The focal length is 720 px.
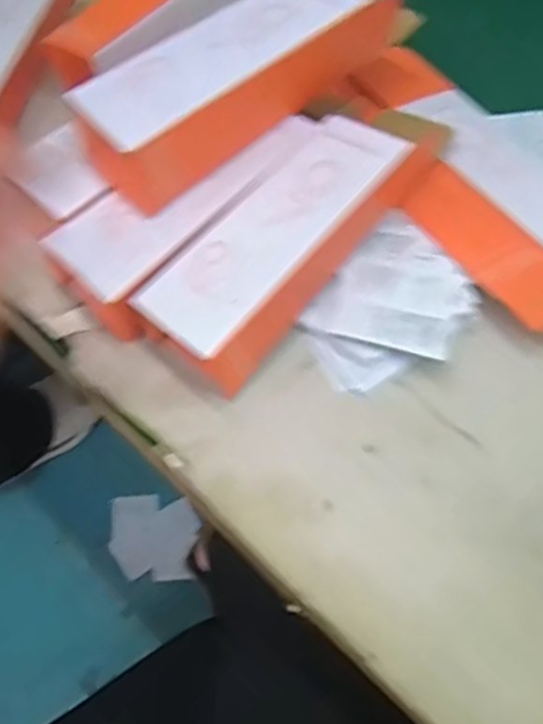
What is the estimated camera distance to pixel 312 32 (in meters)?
0.41

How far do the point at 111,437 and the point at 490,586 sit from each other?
0.91m

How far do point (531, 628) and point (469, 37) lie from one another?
34.69 inches

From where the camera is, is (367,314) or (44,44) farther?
(44,44)

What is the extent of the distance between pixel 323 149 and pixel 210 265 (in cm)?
10.1

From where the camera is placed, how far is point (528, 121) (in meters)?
0.52

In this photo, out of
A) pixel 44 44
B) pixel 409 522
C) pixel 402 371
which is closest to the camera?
pixel 409 522

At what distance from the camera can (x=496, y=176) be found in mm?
479

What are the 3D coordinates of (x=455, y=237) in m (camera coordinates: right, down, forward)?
(0.117, -0.079, 0.457)

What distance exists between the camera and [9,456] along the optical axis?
1156mm

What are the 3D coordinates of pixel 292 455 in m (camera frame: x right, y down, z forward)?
(0.012, 0.053, 0.413)

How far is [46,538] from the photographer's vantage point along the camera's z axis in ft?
3.73

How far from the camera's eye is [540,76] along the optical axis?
1006 mm

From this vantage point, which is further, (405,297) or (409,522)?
(405,297)

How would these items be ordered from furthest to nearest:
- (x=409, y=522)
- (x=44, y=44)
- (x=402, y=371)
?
(x=44, y=44), (x=402, y=371), (x=409, y=522)

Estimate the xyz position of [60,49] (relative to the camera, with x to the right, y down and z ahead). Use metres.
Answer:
(-0.152, -0.226, 0.507)

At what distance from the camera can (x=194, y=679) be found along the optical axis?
536mm

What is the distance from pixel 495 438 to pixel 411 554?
0.285 feet

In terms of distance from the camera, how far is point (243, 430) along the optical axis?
416 millimetres

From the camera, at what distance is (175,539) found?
113.9cm

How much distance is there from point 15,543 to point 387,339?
0.89 m

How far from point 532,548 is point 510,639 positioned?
0.05 m
